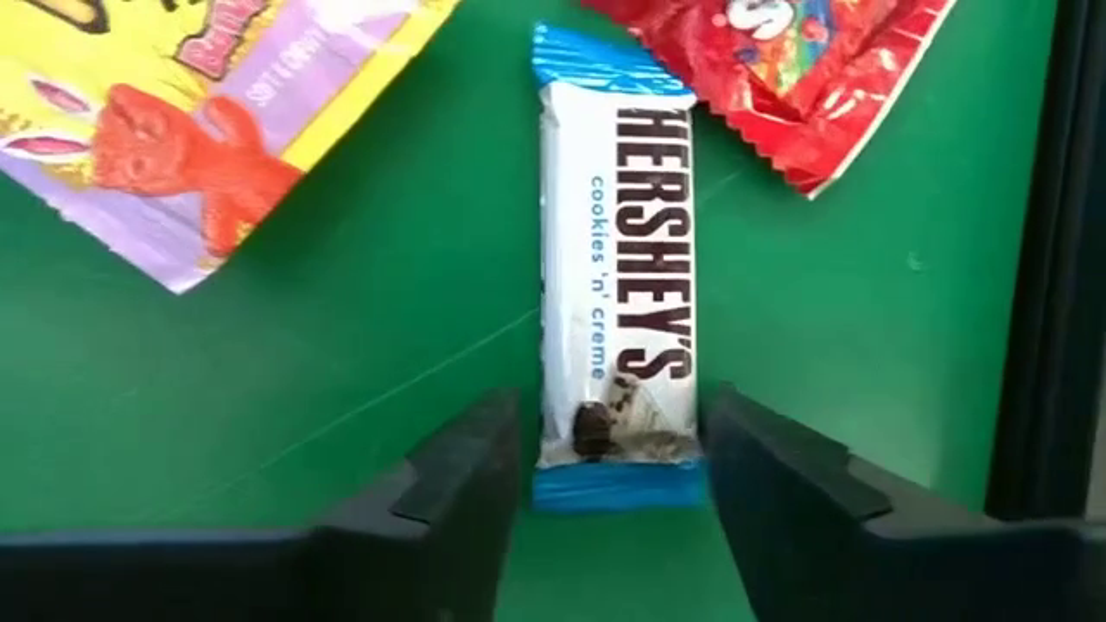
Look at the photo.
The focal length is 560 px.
In the photo, is the pale blue-white bar located at x=617, y=260 right or left of the yellow packet located at x=190, y=120?

right

Is the pale blue-white bar located at x=617, y=260 skinnier than 4 cm? Yes or no?

yes

If someone slid the pale blue-white bar located at x=617, y=260 over to the yellow packet located at x=190, y=120, would it travel up or down in the frame?

up

